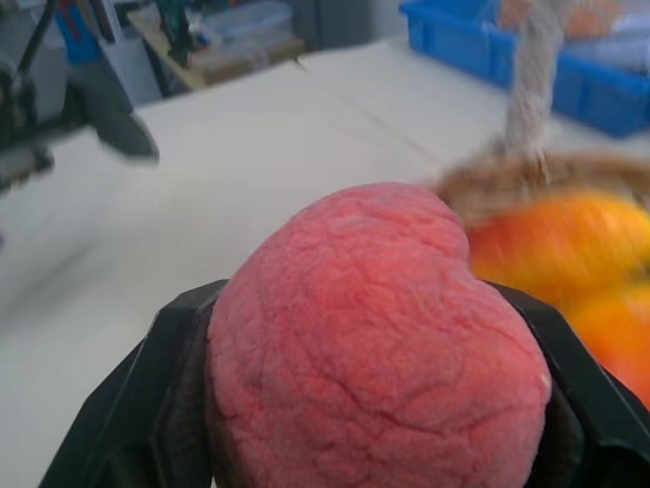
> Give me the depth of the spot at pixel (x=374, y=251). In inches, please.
Roughly 2.6 inches from the viewpoint.
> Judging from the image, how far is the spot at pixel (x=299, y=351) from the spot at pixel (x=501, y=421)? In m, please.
~0.026 metres
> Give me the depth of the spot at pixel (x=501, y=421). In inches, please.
2.2 inches, roughly.
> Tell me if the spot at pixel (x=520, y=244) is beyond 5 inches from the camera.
yes
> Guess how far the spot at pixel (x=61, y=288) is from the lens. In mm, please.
Somewhere near 362 millimetres.
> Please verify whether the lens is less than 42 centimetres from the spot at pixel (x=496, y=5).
no
